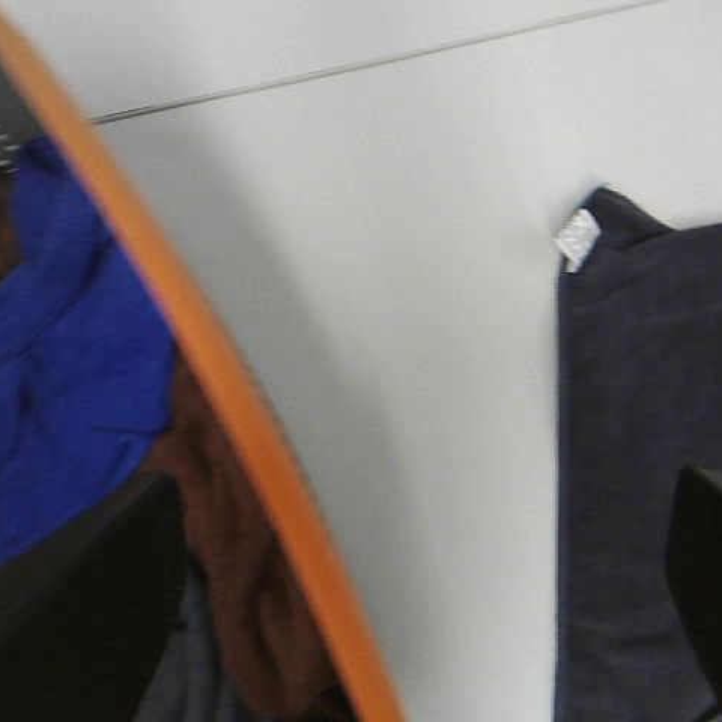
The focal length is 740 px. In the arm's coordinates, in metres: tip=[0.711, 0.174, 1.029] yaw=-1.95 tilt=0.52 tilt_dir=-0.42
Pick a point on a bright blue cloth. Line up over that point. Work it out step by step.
Bright blue cloth: at (59, 364)
Where the gripper would land: (398, 465)
Error right in the image: about -0.165 m
Error up in the image: about 0.047 m
Image right, in the arm's axes = (cos(yaw), sin(yaw)) = (cos(-1.95), sin(-1.95)) = (-0.370, -0.929)
Image up, in the arm's axes = (-sin(yaw), cos(yaw)) = (0.929, -0.370)
Move = error right * image right + error up * image up = -0.165 * (-0.370, -0.929) + 0.047 * (0.929, -0.370) = (0.105, 0.136) m
New position = tip + move = (0.711, 0.174) + (0.105, 0.136) = (0.816, 0.310) m
Length of the move = sqrt(0.105^2 + 0.136^2) = 0.172 m
Lined up already (within 0.02 m)? 0.172 >= 0.02, so no
